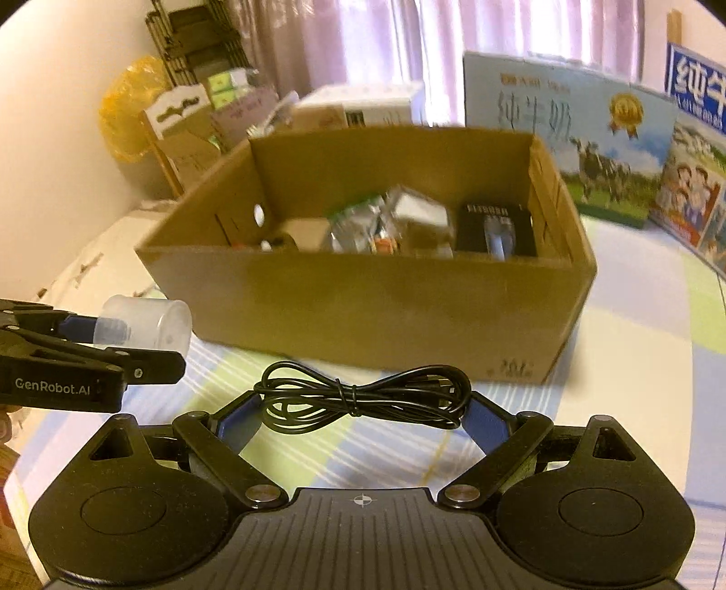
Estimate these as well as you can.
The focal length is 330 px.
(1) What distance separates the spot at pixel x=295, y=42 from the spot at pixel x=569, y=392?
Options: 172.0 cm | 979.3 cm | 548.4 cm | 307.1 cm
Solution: 172.0 cm
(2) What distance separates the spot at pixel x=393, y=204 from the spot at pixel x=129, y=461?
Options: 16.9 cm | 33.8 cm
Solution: 33.8 cm
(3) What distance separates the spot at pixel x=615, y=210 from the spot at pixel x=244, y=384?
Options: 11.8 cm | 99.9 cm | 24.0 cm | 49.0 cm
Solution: 49.0 cm
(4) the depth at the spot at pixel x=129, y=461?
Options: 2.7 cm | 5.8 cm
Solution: 5.8 cm
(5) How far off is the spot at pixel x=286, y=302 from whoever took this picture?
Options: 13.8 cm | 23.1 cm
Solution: 23.1 cm
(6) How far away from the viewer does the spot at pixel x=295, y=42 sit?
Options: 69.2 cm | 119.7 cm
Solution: 119.7 cm
